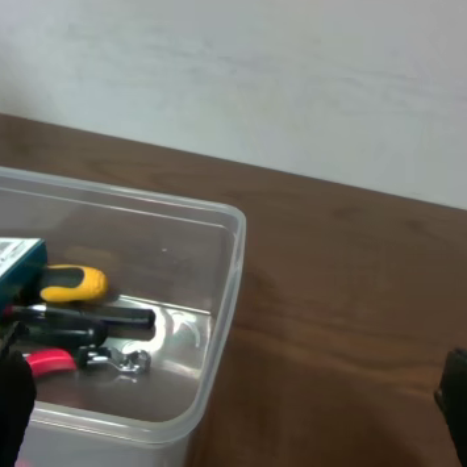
- the screwdriver at (69, 282) approach depth from the gripper tips: 0.206 m
- fingertip plane to the container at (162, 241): 0.223 m
